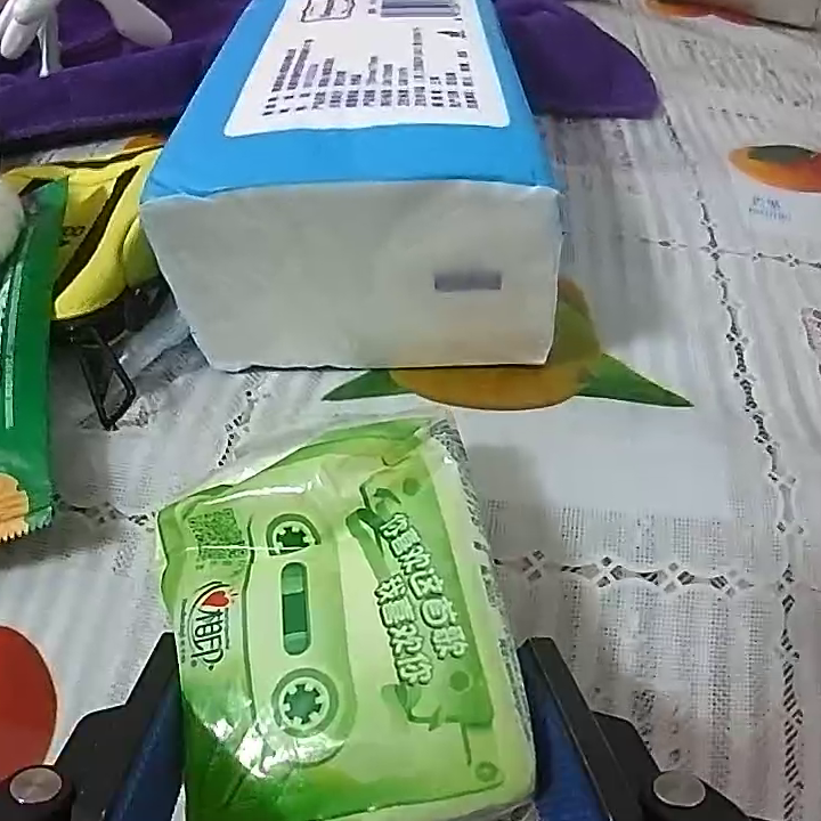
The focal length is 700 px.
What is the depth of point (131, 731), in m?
0.087
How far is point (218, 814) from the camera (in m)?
0.091
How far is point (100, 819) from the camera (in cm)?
7.0
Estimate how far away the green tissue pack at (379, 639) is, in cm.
10.7
